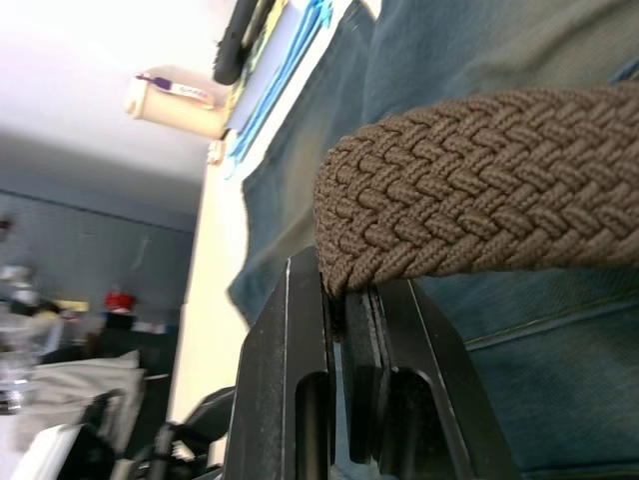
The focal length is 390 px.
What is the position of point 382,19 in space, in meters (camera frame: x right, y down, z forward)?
(0.046, -0.148, 0.265)

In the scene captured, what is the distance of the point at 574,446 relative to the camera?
117 millimetres

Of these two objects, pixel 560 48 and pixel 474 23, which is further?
pixel 474 23

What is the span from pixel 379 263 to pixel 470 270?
0.014 meters

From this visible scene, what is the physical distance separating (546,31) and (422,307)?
14.9 centimetres

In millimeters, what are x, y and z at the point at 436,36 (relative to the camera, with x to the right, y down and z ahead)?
(68, -111, 216)

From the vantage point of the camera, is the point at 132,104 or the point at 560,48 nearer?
the point at 560,48

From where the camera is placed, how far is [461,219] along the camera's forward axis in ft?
0.200

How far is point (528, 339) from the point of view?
135mm

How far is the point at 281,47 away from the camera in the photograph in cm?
49.5

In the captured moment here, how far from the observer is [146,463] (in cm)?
23.8

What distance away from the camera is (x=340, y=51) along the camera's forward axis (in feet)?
1.137

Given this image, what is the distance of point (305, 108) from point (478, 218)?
0.371 m

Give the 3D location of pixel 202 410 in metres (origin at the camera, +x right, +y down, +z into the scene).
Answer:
(-0.069, 0.106, 0.231)

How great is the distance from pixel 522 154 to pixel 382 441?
0.052 meters

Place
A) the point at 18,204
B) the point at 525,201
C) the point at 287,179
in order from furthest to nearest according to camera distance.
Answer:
the point at 18,204, the point at 287,179, the point at 525,201

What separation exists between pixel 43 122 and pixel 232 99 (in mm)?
541

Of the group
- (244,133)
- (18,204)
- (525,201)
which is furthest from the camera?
(18,204)

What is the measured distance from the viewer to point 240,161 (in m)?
0.631

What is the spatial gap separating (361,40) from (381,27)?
48mm

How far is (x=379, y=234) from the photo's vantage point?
6.5cm

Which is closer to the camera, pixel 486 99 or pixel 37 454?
pixel 486 99

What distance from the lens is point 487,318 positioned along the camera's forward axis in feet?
0.494
